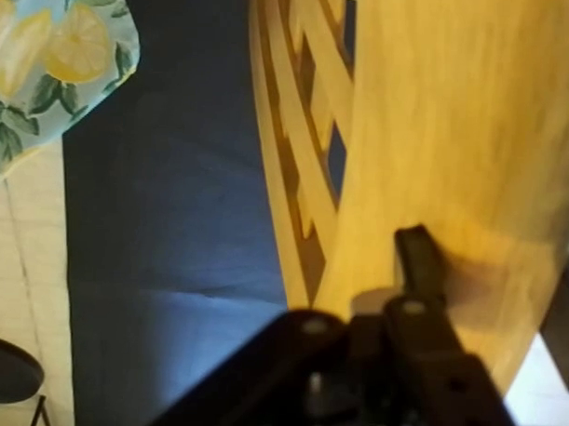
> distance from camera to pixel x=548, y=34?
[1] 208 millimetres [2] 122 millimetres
[2] 122 millimetres
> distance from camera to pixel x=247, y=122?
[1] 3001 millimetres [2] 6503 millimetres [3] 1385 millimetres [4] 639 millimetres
[3] 1385 millimetres
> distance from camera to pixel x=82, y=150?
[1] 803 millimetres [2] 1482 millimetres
[2] 1482 millimetres
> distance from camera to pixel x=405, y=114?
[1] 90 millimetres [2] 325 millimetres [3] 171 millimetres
[3] 171 millimetres
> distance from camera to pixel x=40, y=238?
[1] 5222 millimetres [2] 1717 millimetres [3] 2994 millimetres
[2] 1717 millimetres
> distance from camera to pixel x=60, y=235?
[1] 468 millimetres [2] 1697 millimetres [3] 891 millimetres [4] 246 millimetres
[2] 1697 millimetres
